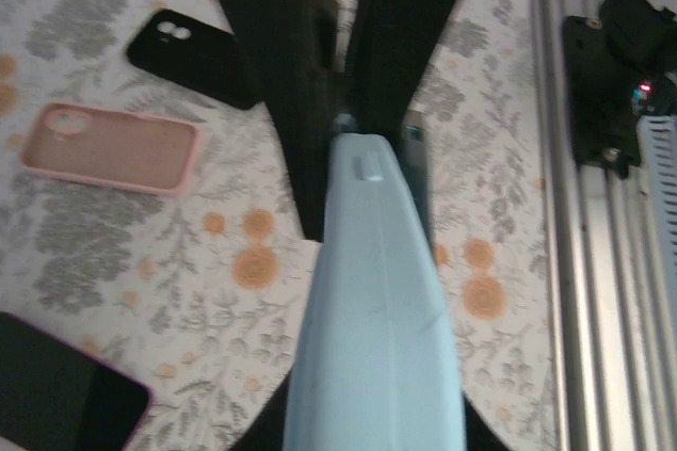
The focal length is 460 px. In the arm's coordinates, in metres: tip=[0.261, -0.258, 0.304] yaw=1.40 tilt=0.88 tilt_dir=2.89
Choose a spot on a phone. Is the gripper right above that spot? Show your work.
Phone: pixel (21, 383)
Spot straight below the gripper: (366, 372)
Error right in the image ≈ -0.232 m
Error up in the image ≈ 0.017 m, ignoring height (the point only appears below the landing spot because of the viewpoint)
Image right, in the arm's axes = (cos(yaw), sin(yaw)) = (cos(1.40), sin(1.40)) = (0.170, 0.985)
Image up, in the arm's axes = (-sin(yaw), cos(yaw)) = (-0.985, 0.170)
Move = error right · image right + error up · image up = -0.232 · (0.170, 0.985) + 0.017 · (-0.985, 0.170) = (-0.056, -0.226) m
Goal = tip + move = (0.261, -0.258) + (-0.056, -0.226) = (0.205, -0.484) m
Distance to move = √((-0.056)² + (-0.226)²) = 0.233 m
Lined up (within 0.02 m)? 0.233 ≥ 0.02, so no
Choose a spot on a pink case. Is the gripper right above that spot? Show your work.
Pink case: pixel (100, 147)
Spot straight below the gripper: (366, 372)
Error right in the image ≈ -0.222 m
Error up in the image ≈ 0.222 m
Image right, in the arm's axes = (cos(yaw), sin(yaw)) = (cos(1.40), sin(1.40)) = (0.170, 0.985)
Image up, in the arm's axes = (-sin(yaw), cos(yaw)) = (-0.985, 0.170)
Move = error right · image right + error up · image up = -0.222 · (0.170, 0.985) + 0.222 · (-0.985, 0.170) = (-0.256, -0.181) m
Goal = tip + move = (0.261, -0.258) + (-0.256, -0.181) = (0.005, -0.439) m
Distance to move = √((-0.256)² + (-0.181)²) = 0.314 m
Lined up (within 0.02 m)? 0.314 ≥ 0.02, so no
